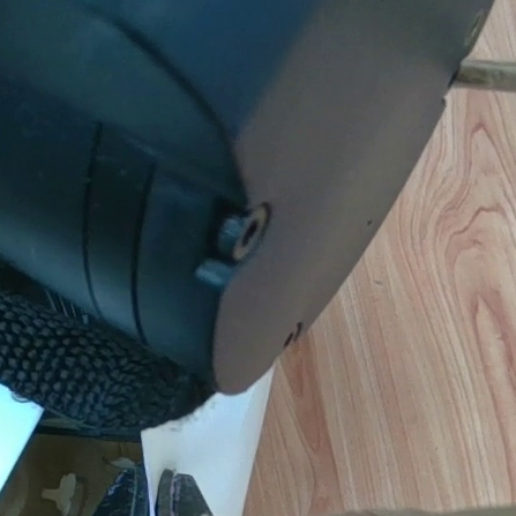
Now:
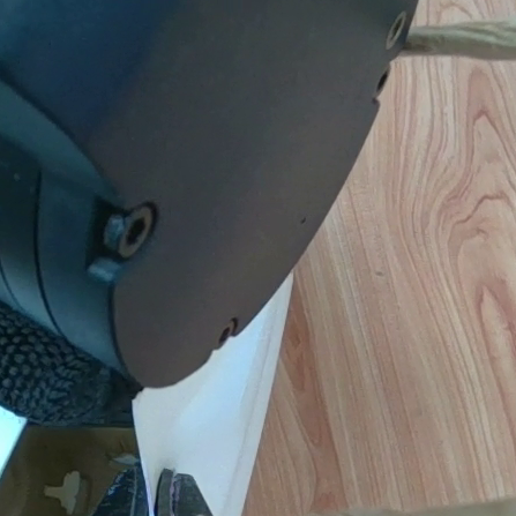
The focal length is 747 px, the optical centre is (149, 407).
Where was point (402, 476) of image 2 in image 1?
[397, 481]
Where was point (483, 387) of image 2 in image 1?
[476, 395]
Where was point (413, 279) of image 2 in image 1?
[411, 289]
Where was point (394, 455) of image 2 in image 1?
[390, 460]
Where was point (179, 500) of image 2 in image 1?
on the gripper
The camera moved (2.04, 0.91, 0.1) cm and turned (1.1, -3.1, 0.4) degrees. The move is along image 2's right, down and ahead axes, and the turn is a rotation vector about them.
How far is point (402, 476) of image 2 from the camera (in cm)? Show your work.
In image 1: (397, 481)
Lens distortion: small
Corrected for the turn = (397, 481) rotated by (-1.1, 3.1, -0.4) degrees = (444, 495)
Shift in x = 444 - 402 = 42 px
Pixels from centre = 444 - 149 = 295 px
Depth = (focal length × move right - pixels from centre × move ahead) / shift = (747 × 2.04 - 295 × 0.1) / 42 = (1523.88 - 29.5) / 42 = 1494.38 / 42 = 35.6 cm
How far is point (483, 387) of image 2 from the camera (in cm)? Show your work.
In image 1: (476, 395)
Lens distortion: small
Corrected for the turn = (476, 395) rotated by (-1.1, 3.1, -0.4) degrees = (525, 407)
Shift in x = 525 - 483 = 42 px
Pixels from centre = 525 - 149 = 376 px
Depth = (focal length × move right - pixels from centre × move ahead) / shift = (747 × 2.04 - 376 × 0.1) / 42 = (1523.88 - 37.6) / 42 = 1486.28 / 42 = 35.4 cm
